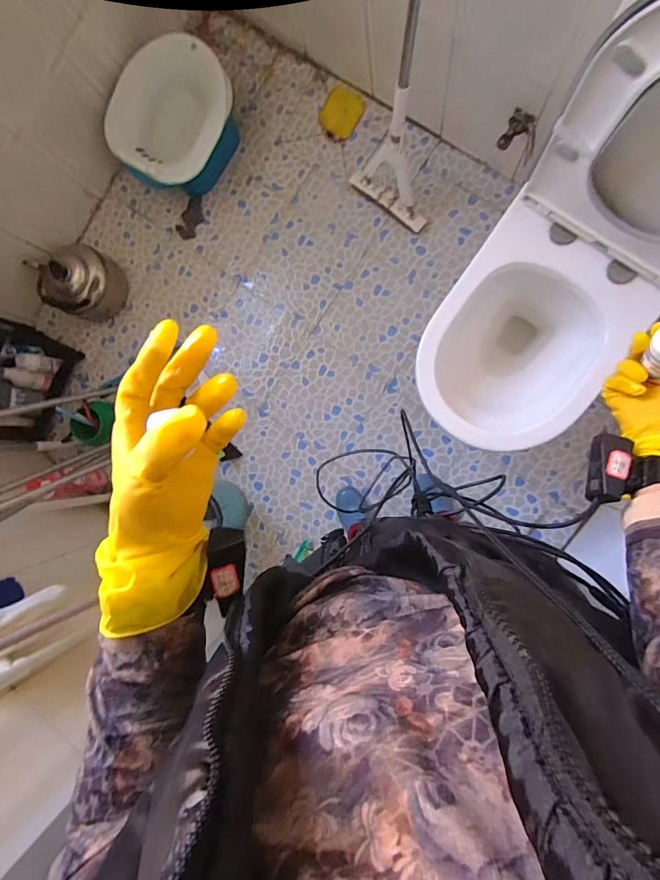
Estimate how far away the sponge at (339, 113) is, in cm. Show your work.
Edge pixels: (354, 89), (328, 137)
Real size ≈ 16.4 cm
Size in the image = √((354 − 328)² + (137 − 89)²) = 55 px
Focal length ≈ 410 px
Depth = focal length × real size / size in the image = 410 × 16.4 / 55 = 122.3 cm
